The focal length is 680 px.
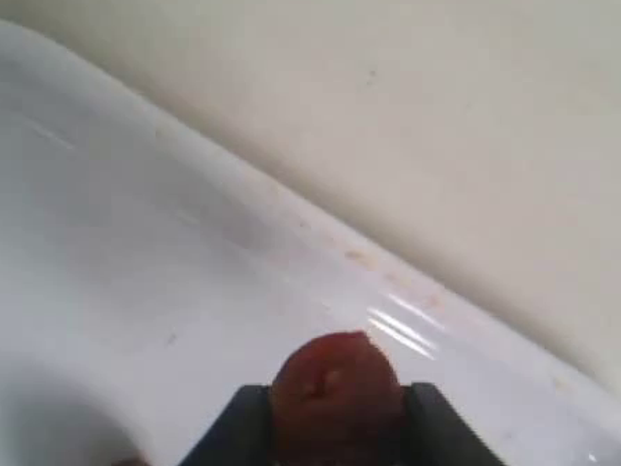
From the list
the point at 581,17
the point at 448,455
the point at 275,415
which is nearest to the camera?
the point at 448,455

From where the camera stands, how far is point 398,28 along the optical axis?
0.445ft

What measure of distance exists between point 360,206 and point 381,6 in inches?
1.56

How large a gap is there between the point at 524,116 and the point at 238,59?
59 millimetres

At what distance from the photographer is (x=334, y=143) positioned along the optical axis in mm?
140

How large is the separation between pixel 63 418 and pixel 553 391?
106mm

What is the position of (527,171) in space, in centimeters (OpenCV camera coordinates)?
(4.5, -1.3, 14.0)

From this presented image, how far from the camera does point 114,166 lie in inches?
5.50

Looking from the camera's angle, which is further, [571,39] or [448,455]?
[571,39]

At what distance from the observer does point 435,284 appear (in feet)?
0.460

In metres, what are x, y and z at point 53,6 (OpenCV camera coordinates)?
(-0.050, -0.044, 0.136)

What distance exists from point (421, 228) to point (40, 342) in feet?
0.276

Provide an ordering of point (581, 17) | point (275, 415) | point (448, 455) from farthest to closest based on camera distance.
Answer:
point (581, 17)
point (275, 415)
point (448, 455)

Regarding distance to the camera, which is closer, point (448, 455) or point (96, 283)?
point (448, 455)

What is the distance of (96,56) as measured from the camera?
0.451 feet

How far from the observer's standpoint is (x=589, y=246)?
143 mm

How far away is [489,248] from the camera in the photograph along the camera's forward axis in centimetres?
14.3

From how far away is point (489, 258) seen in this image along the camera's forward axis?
0.144 m

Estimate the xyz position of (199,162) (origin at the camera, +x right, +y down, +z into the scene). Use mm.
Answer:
(-22, -14, 137)

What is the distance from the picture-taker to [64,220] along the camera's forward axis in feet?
0.468

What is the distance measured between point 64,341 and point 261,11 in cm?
8.0

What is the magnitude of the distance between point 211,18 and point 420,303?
7.1cm

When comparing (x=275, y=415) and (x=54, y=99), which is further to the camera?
(x=54, y=99)
